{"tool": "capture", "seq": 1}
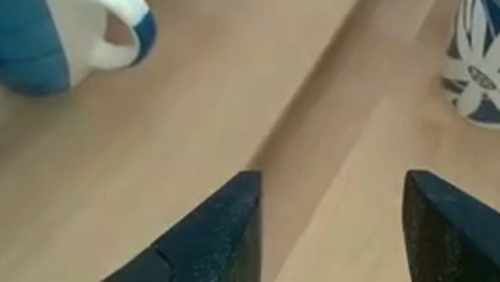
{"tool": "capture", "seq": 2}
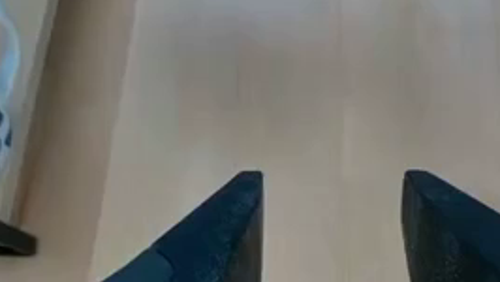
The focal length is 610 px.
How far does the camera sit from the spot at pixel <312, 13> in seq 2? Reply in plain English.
The depth is 394 mm.
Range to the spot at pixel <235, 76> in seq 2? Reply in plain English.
Depth: 386 mm.
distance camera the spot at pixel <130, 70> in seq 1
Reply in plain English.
Roughly 350 mm.
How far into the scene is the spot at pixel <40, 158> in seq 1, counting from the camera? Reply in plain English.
322 mm or so.
